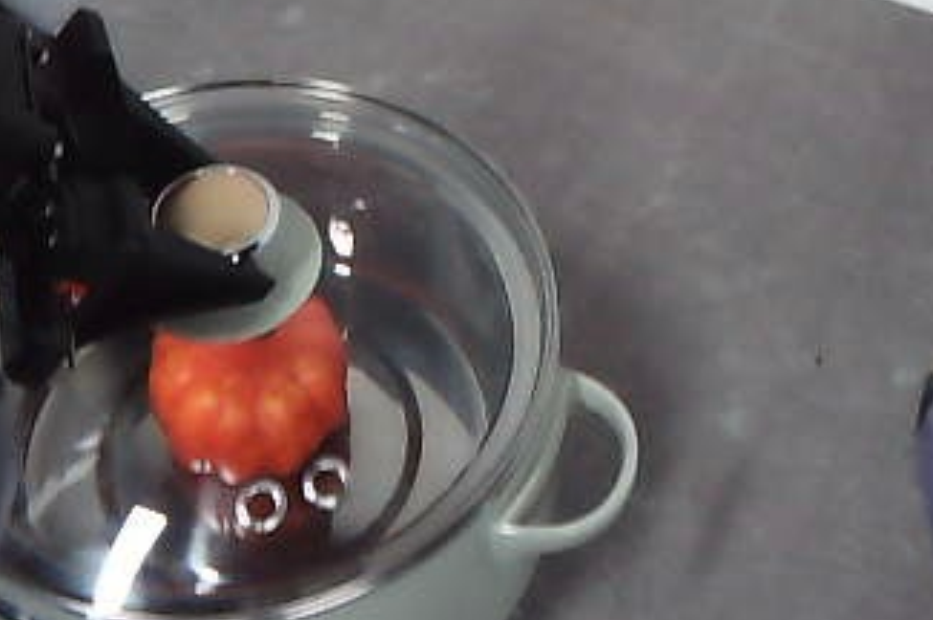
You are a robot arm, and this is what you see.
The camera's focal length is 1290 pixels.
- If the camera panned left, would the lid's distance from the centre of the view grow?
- No
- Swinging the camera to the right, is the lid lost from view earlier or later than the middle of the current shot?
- Earlier
